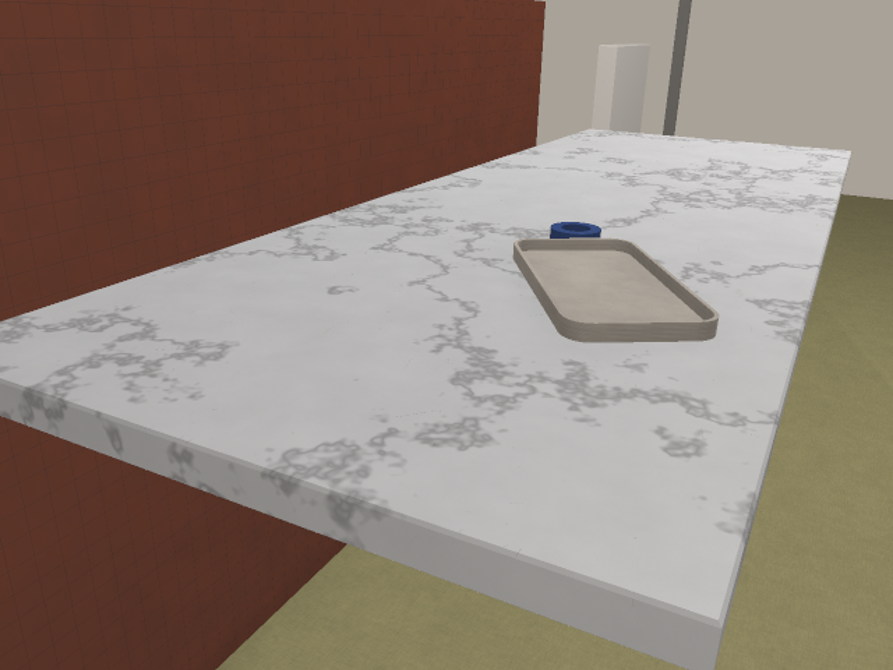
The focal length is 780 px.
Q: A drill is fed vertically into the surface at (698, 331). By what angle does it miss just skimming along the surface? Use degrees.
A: 0
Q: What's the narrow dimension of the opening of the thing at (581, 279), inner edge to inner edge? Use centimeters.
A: 11.9
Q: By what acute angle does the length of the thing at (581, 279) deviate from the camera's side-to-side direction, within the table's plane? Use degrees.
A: 85
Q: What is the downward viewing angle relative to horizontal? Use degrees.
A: 22
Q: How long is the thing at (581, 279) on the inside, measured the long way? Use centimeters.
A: 23.7
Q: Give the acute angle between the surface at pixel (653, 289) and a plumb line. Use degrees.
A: 90
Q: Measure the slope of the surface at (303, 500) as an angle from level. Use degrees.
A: 90
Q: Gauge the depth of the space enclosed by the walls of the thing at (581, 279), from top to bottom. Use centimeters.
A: 1.2
